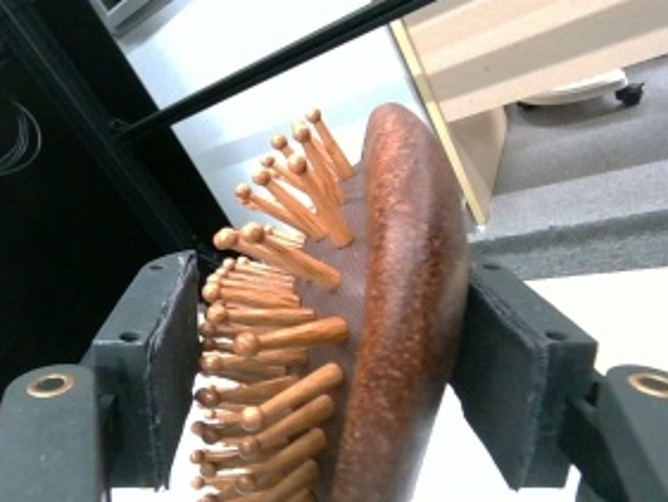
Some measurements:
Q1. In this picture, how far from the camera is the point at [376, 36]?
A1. roughly 1.23 meters

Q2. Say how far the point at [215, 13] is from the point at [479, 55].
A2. roughly 0.65 meters

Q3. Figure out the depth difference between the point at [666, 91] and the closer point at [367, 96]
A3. roughly 0.25 meters

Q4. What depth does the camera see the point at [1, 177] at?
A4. roughly 1.21 meters

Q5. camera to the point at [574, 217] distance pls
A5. roughly 1.34 meters

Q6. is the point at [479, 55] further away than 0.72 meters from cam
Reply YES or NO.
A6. YES

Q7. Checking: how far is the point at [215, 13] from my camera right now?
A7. roughly 1.30 meters

